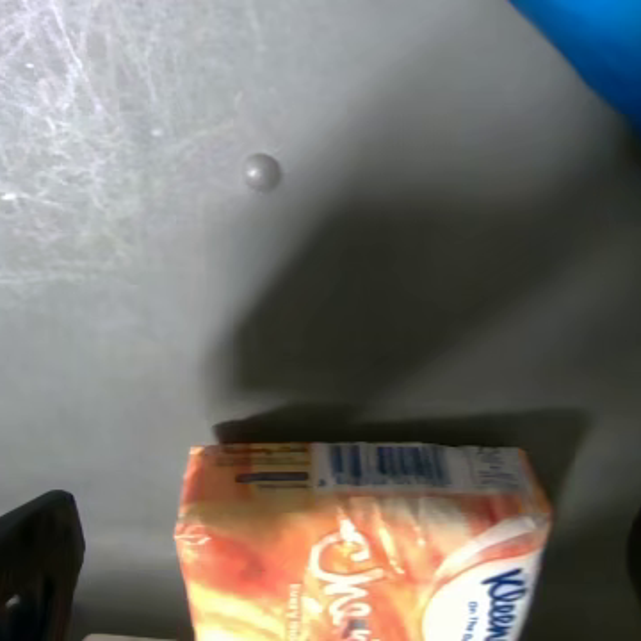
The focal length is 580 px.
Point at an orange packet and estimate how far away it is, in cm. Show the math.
Position in the image: (357, 542)
Edges: (177, 542), (545, 542)
Span in pixels = 545 - 177 = 368 px
Real span: about 7.1 cm
Depth = focal length * real span / span in pixels = 580 * 7.1 / 368 = 11.2 cm
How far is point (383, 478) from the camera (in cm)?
11.8
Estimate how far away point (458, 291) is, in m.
0.112
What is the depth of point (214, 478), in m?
0.115
